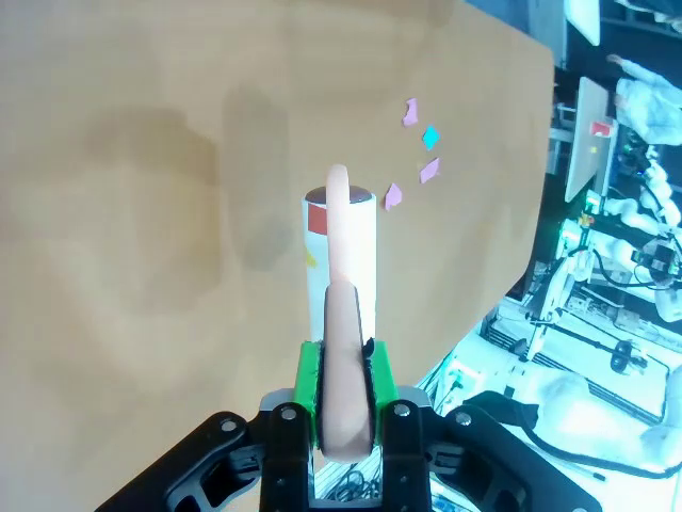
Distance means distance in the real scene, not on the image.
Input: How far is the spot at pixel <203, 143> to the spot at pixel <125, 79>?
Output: 70 mm.
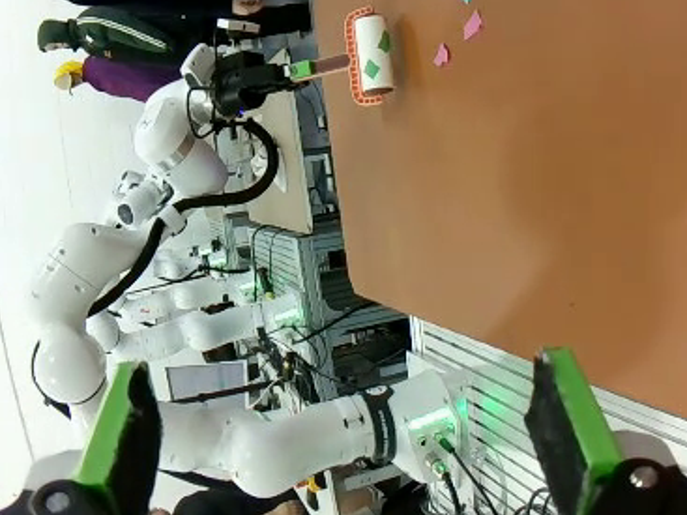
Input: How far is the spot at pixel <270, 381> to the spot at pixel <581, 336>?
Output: 1891 mm.
